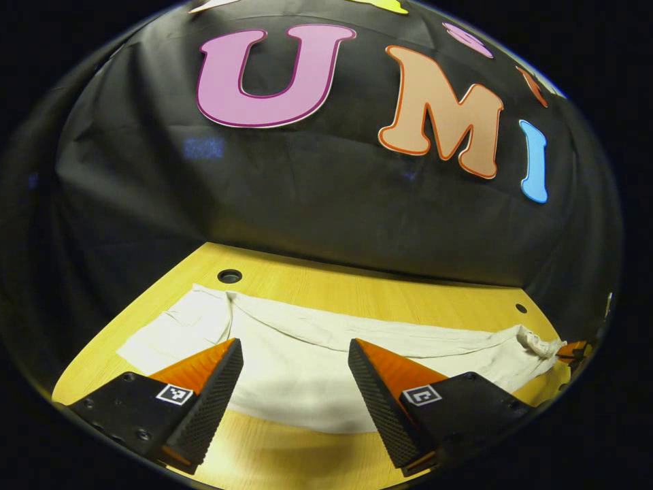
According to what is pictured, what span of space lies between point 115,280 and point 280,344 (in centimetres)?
46.5

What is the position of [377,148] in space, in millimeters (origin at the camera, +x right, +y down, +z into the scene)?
(96, -197, 350)

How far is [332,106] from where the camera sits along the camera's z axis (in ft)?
1.013

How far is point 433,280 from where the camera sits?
54.3 cm

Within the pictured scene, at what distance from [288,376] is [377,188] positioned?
15.16 inches

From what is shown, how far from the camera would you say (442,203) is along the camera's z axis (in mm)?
399

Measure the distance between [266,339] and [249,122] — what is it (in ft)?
1.418

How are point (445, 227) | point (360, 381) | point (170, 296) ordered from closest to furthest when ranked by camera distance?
point (360, 381) < point (170, 296) < point (445, 227)

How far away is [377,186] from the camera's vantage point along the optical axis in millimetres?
394

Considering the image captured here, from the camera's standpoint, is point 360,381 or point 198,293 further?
point 198,293

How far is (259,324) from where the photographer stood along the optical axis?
31.6cm

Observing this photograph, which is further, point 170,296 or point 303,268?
point 303,268

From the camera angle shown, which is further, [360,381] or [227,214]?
[227,214]

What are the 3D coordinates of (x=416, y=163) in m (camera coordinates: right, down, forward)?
(0.173, -0.171, 0.359)

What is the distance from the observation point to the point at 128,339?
0.656 feet

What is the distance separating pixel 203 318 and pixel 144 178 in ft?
1.316

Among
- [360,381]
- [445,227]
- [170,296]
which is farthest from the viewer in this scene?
[445,227]

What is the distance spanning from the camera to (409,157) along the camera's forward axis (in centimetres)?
35.3

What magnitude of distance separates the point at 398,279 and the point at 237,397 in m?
0.453

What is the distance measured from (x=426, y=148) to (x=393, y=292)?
350 mm

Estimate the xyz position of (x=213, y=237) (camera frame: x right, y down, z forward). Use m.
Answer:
(-0.279, -0.022, 0.491)

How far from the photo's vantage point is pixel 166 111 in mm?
294

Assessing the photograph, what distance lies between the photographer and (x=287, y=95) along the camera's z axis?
0.975 ft
